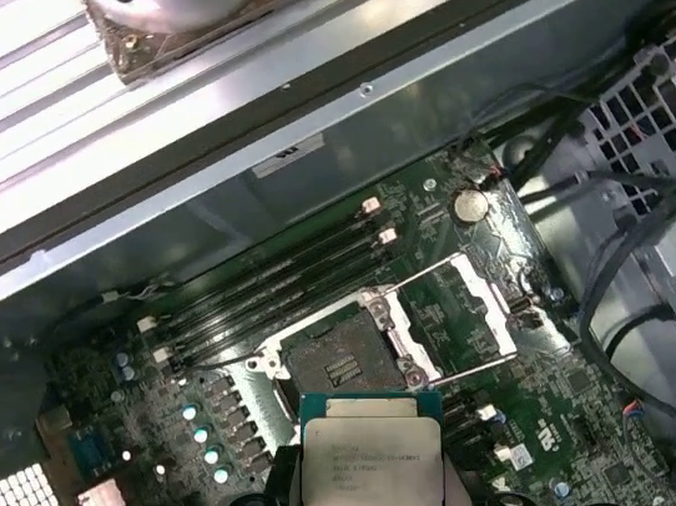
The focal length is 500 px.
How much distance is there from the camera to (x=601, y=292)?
252 mm

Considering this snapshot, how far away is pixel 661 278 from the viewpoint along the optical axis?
8.72 inches

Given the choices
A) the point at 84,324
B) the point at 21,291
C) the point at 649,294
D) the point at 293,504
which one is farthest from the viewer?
the point at 649,294

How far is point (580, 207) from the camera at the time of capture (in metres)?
0.315

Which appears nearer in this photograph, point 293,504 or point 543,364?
point 293,504

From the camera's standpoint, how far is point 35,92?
0.343 meters

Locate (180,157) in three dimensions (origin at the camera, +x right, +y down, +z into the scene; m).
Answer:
(-0.049, -0.030, 0.156)

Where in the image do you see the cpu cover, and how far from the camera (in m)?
(485,294), 0.296 m

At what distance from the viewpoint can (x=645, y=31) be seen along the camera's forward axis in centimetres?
24.6

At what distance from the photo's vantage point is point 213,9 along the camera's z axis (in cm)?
32.5

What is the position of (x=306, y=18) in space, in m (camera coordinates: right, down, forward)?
(-0.021, -0.158, 0.340)

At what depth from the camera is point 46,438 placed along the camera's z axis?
0.268 m

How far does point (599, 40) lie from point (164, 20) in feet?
0.849

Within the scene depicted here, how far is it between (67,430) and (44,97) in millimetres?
222

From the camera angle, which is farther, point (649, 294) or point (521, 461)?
point (649, 294)

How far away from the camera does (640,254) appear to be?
306 mm

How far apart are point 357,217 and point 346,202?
0.042 feet

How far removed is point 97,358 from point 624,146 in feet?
1.110
